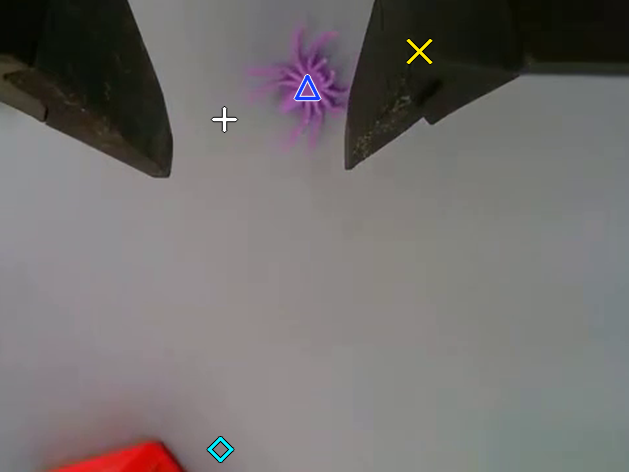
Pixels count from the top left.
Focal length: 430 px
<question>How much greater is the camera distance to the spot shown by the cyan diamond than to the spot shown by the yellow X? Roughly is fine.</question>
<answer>Just about 15 centimeters.</answer>
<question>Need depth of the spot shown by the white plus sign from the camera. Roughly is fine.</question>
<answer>14 centimeters.</answer>
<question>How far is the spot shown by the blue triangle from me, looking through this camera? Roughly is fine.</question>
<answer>13 centimeters from the camera.</answer>
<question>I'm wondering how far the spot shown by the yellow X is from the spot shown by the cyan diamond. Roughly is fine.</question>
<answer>20 centimeters or so.</answer>
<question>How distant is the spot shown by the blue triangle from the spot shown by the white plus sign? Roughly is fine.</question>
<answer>Roughly 3 centimeters in a straight line.</answer>
